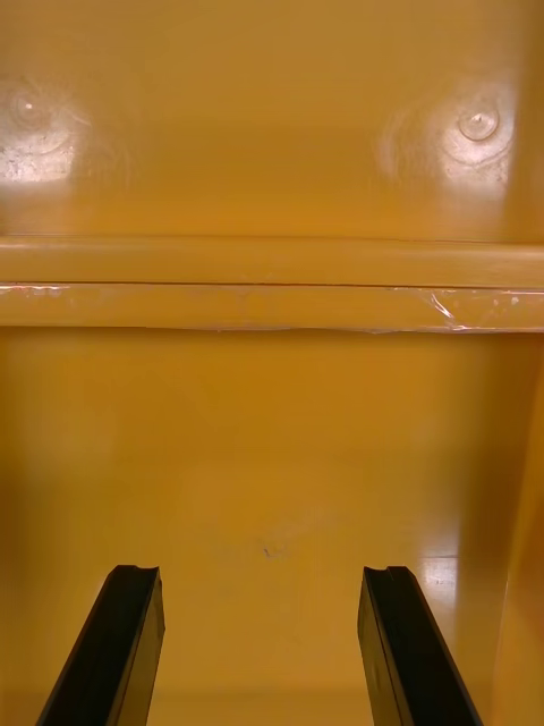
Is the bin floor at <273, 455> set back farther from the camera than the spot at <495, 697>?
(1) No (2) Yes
(1) No
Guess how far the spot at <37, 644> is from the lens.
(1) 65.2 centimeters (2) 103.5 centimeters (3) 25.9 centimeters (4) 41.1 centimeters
(3) 25.9 centimeters
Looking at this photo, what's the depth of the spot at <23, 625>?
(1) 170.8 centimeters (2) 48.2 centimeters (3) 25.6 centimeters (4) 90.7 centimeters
(3) 25.6 centimeters
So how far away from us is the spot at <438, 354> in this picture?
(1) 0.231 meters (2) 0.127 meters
(1) 0.231 meters
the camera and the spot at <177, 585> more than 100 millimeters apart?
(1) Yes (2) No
(1) Yes
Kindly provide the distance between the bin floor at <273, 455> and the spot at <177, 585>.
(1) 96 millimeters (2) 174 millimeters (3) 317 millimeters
(1) 96 millimeters
